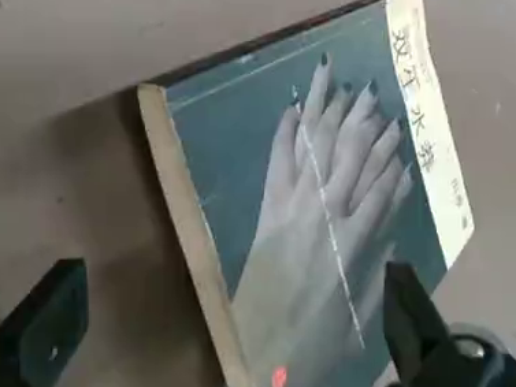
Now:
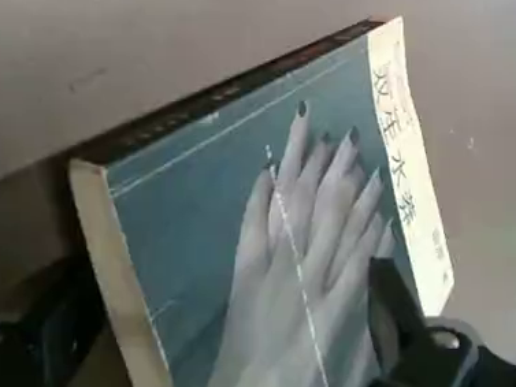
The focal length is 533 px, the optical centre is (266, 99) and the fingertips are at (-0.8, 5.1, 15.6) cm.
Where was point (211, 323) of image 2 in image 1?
[246, 219]
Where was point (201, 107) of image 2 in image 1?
[240, 51]
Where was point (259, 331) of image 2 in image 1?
[287, 234]
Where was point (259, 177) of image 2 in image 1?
[286, 110]
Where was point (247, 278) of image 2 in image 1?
[276, 189]
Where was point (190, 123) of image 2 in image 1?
[230, 61]
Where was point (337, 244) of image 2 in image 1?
[357, 176]
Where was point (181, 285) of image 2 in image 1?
[223, 184]
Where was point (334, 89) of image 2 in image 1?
[355, 47]
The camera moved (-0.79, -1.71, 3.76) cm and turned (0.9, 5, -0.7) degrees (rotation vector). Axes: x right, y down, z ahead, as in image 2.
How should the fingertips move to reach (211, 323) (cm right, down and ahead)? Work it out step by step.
Same point in image 1: (246, 219)
Lens distortion: small
With the camera's turn undone = (246, 219) rotated by (-0.9, -5, 0.7) degrees = (197, 228)
Parallax in y = 228 - 323 = -95 px
Pixels from centre = 228 - 99 = 129 px
Depth = (focal length * move down - pixels from centre * move ahead) / parallax = (533 * (-1.71) - 129 * 3.76) / (-95) = (-911.43 - 485.04) / (-95) = -1396.47 / (-95) = 14.7 cm
Right of the camera = (x - centre x) * depth / focal length = (211 - 266) * 14.7 / 533 = -1.5 cm
Down from the camera = (y - centre y) * depth / focal length = (323 - 99) * 14.7 / 533 = 6.2 cm
From the fingertips = (right, down, depth) - fingertips = (-1.5, 6.2, 14.7) - (-0.8, 5.1, 15.6) = (-0.7, 1.1, -0.9) cm
Between the fingers? maybe
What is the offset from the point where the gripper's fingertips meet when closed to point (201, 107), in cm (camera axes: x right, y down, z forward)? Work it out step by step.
Same point in image 1: (240, 51)
Lens distortion: small
With the camera's turn undone = (240, 51) rotated by (-0.9, -5, 0.7) degrees = (194, 58)
Parallax in y = 58 - 107 = -49 px
Pixels from centre = 58 - 99 = -41 px
Depth = (focal length * move down - pixels from centre * move ahead) / parallax = (533 * (-1.71) - (-41) * 3.76) / (-49) = (-911.43 - (-154.16)) / (-49) = -757.27 / (-49) = 15.5 cm
Right of the camera = (x - centre x) * depth / focal length = (201 - 266) * 15.5 / 533 = -1.9 cm
Down from the camera = (y - centre y) * depth / focal length = (107 - 99) * 15.5 / 533 = 0.2 cm
From the fingertips = (right, down, depth) - fingertips = (-1.9, 0.2, 15.5) - (-0.8, 5.1, 15.6) = (-1.1, -4.9, -0.1) cm
Between the fingers? no
